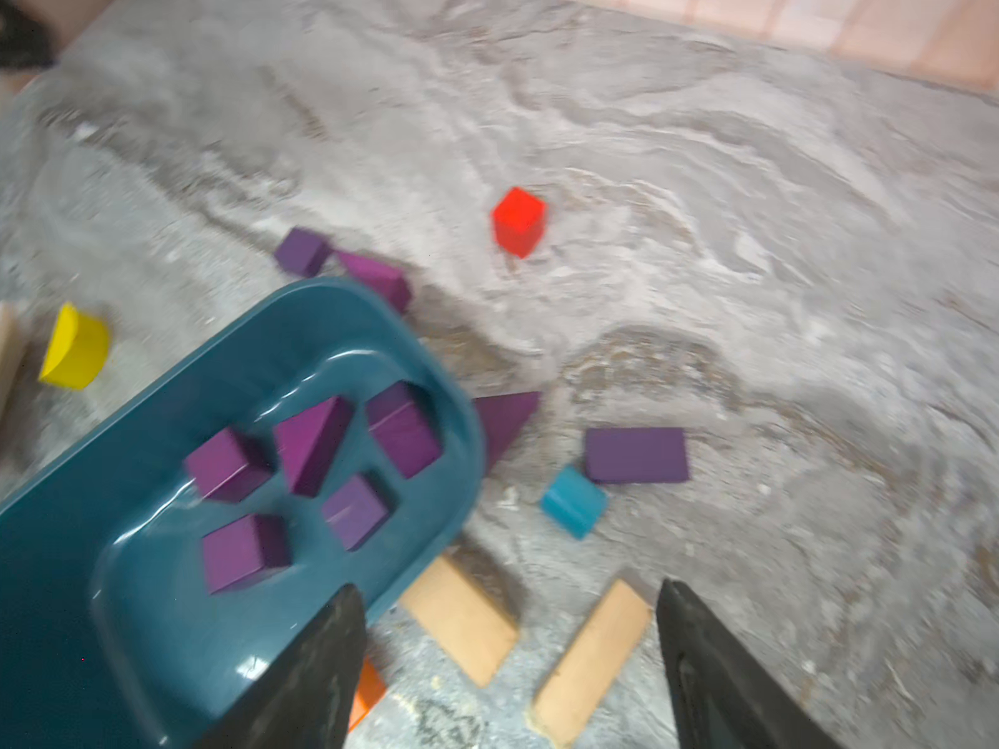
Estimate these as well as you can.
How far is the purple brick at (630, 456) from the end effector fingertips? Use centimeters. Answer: About 17.1 cm from the purple brick at (630, 456).
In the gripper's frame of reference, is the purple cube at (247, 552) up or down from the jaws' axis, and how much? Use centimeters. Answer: You'd move 9.7 cm down.
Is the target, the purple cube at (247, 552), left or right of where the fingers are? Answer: My answer: left.
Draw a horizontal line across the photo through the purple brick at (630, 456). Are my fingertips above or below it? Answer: The fingertips appear below the purple brick at (630, 456) in the photo.
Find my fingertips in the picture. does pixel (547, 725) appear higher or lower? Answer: In the picture, pixel (547, 725) appears lower than the fingertips.
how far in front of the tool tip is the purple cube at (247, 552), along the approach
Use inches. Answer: 3.9 in.
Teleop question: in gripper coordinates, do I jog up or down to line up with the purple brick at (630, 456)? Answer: Go down.
